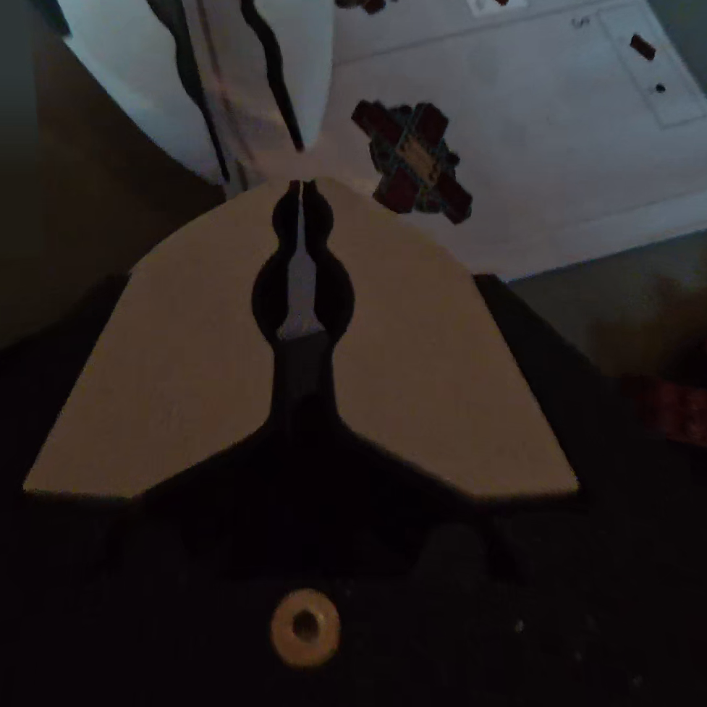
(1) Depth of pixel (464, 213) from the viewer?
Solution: 19.6 centimetres
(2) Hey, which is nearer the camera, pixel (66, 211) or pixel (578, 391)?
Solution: pixel (578, 391)
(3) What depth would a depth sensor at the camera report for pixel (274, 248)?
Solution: 9.8 centimetres
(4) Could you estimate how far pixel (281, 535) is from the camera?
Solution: 16.9 centimetres
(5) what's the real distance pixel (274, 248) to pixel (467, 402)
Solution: 4.2 centimetres
